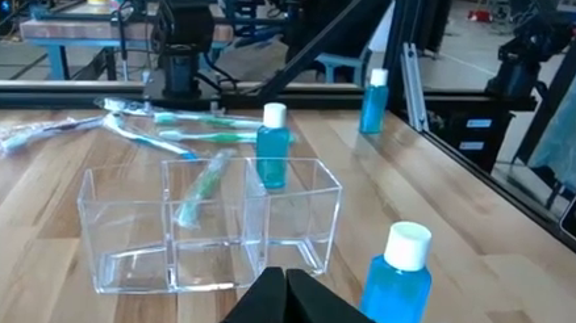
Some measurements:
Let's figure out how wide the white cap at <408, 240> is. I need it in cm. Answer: I'd put it at 2.3cm.
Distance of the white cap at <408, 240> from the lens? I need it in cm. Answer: Roughly 24.4cm from the viewpoint.
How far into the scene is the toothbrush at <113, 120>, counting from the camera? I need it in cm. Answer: 69.1cm from the camera.
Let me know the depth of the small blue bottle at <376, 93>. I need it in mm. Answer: 713mm.
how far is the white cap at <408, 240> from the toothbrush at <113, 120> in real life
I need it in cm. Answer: It's about 56.9cm.
